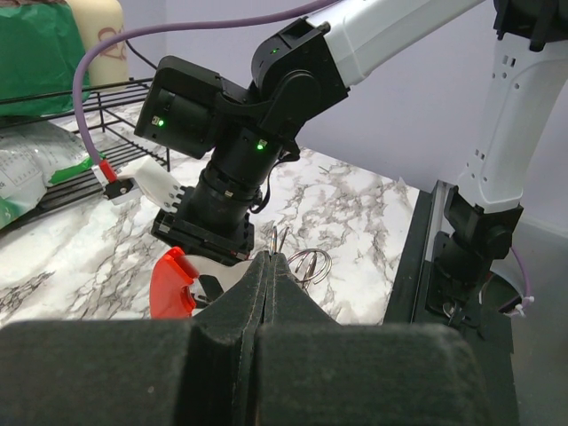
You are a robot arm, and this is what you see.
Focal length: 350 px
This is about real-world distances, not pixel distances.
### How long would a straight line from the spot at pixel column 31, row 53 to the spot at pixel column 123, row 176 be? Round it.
8in

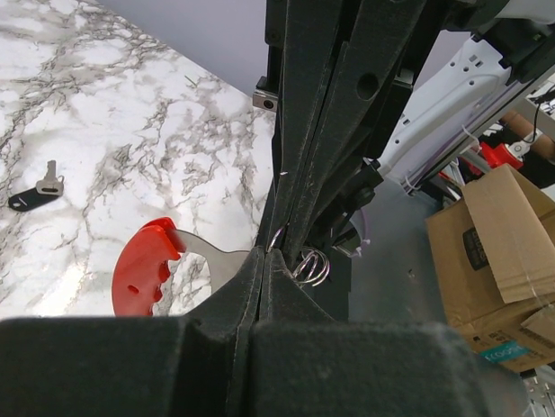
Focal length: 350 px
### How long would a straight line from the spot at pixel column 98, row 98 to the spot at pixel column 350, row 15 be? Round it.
18in

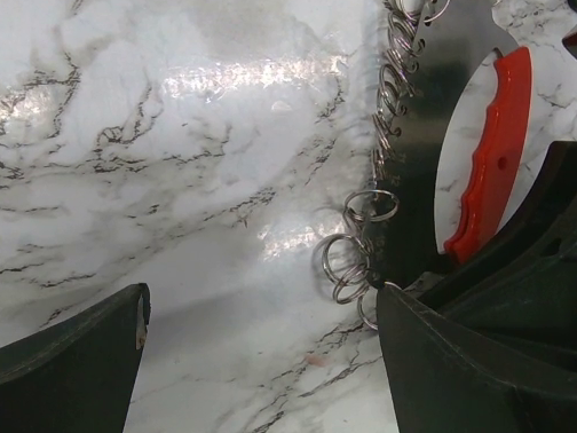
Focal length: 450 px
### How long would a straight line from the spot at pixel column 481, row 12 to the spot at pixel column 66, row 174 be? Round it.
8in

